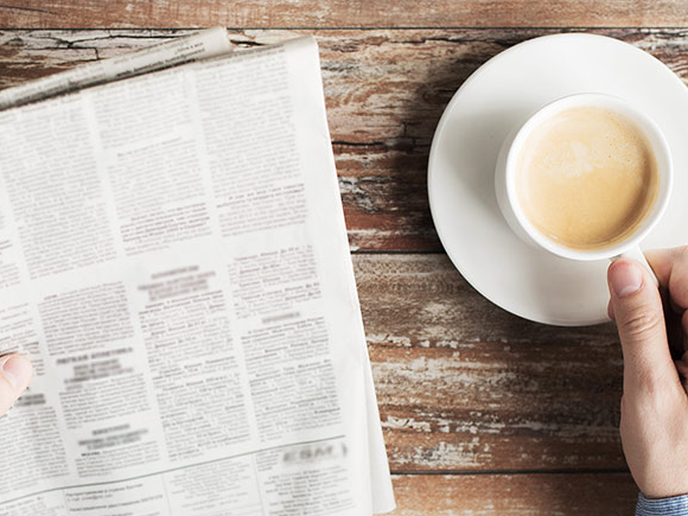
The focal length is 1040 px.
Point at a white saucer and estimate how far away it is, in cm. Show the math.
Location: (503, 114)
Edges: (458, 268), (662, 64)
Size in the image = sqrt((662 - 458)^2 + (268 - 64)^2) = 288 px
True size: about 15.1 cm
Depth = focal length * true size / size in the image = 1040 * 15.1 / 288 = 54.5 cm
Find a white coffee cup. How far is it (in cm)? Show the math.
Location: (514, 188)
Edges: (497, 183), (670, 178)
Size in the image = sqrt((670 - 497)^2 + (183 - 178)^2) = 173 px
True size: about 8.7 cm
Depth = focal length * true size / size in the image = 1040 * 8.7 / 173 = 52.3 cm
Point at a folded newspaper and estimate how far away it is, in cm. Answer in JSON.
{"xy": [142, 318], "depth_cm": 54.2}
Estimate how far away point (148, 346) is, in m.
0.547
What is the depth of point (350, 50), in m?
0.566
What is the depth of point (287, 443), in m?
0.562
